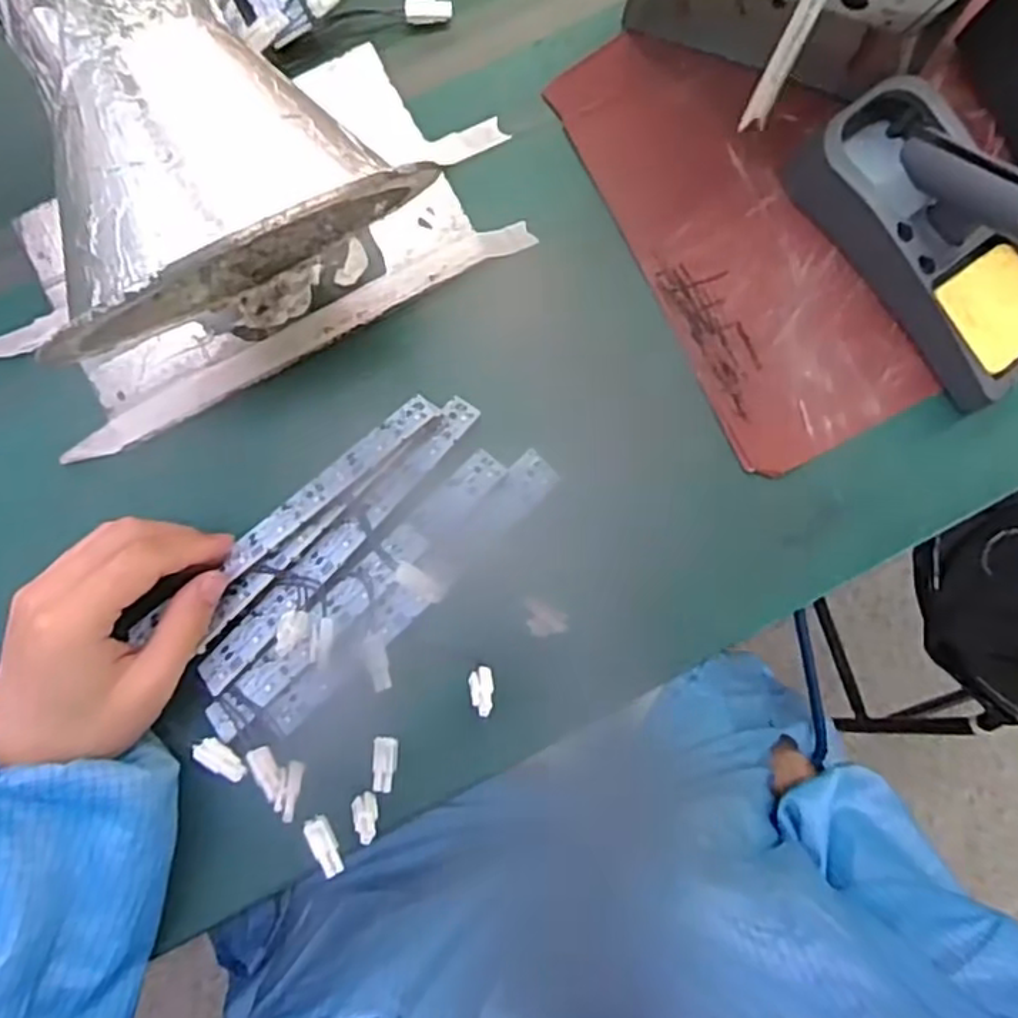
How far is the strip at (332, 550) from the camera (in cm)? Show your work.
Edge pixels: (455, 398), (199, 675)
Actual size ≈ 19.2 cm
Size in the image = √((455 − 199)² + (675 − 398)²) = 377 px
Focal length ≈ 810 px
Distance from the camera = focal length × actual size / size in the image = 810 × 19.2 / 377 = 41.3 cm
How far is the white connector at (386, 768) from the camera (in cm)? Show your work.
Edge pixels: (386, 736), (384, 794)
Actual size ≈ 2.8 cm
Size in the image = √((386 − 384)² + (794 − 736)²) = 58 px
Distance from the camera = focal length × actual size / size in the image = 810 × 2.8 / 58 = 39.1 cm
